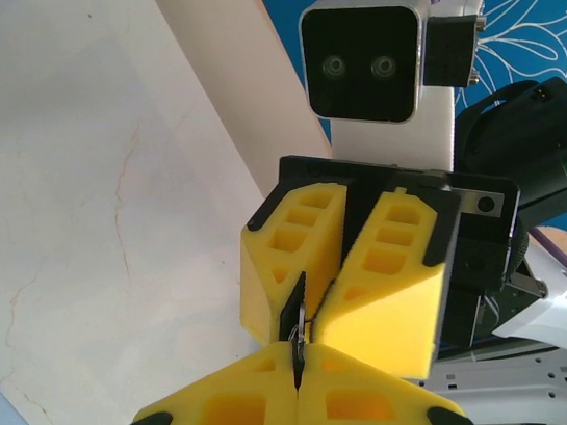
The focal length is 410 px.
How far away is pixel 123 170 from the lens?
416 millimetres

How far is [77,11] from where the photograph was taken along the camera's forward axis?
0.433m

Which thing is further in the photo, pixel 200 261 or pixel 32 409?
pixel 200 261

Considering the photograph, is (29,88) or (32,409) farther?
(29,88)

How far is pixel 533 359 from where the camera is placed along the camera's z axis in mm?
391

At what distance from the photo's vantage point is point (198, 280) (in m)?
0.461

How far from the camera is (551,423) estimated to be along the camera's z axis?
1.194 feet

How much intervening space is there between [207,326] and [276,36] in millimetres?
423

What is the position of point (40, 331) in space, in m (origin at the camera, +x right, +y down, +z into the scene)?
(-0.172, 0.085, 0.291)

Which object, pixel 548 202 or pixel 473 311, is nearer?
pixel 473 311

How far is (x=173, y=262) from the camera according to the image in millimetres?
435

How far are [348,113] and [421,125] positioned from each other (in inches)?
1.14

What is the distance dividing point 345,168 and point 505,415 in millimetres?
348

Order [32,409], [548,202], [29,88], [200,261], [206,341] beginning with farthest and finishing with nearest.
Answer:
1. [200,261]
2. [206,341]
3. [29,88]
4. [32,409]
5. [548,202]

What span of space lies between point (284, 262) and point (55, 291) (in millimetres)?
263

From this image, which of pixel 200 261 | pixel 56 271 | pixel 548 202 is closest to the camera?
pixel 548 202

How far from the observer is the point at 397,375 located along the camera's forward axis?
4.30 inches

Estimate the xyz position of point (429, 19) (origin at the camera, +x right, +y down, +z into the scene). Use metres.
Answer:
(0.049, -0.065, 0.135)

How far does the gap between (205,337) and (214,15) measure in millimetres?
462

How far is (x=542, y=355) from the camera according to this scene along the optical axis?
0.389 metres

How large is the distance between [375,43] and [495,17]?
50.5 cm

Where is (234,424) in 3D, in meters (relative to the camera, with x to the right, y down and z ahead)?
(-0.009, 0.037, 0.071)

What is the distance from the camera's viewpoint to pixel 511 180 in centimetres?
15.3
